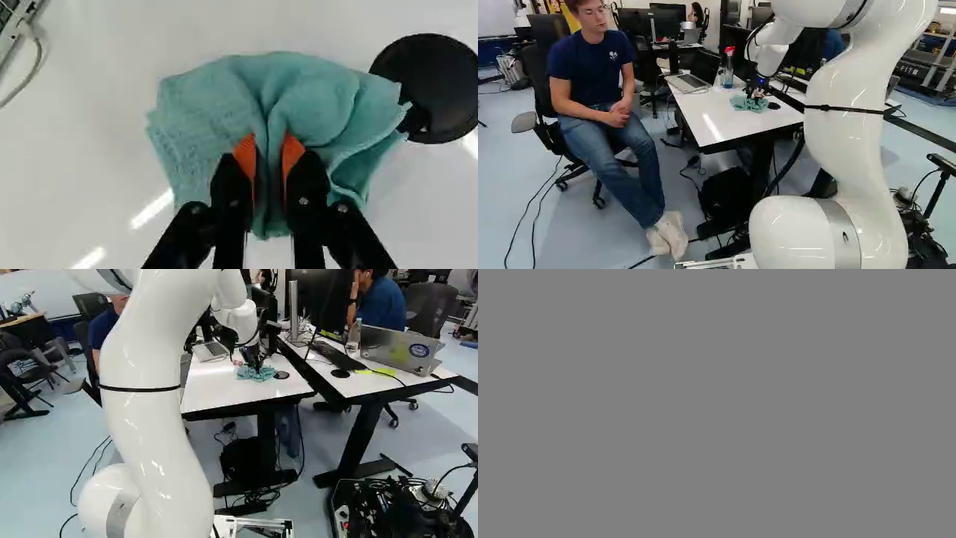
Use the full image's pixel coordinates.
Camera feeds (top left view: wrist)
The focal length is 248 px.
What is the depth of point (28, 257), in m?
0.259
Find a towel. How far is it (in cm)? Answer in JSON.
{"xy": [325, 97], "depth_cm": 15.8}
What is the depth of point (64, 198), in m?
0.258
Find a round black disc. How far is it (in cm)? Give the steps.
Position in the image: (434, 88)
Edges: (410, 35), (462, 135)
Size in the image = √((462 − 410)² + (135 − 35)²) = 113 px
Real size ≈ 8.7 cm
Depth = focal length × real size ÷ size in the image = 248 × 8.7 ÷ 113 = 19.1 cm
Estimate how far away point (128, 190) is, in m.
0.243
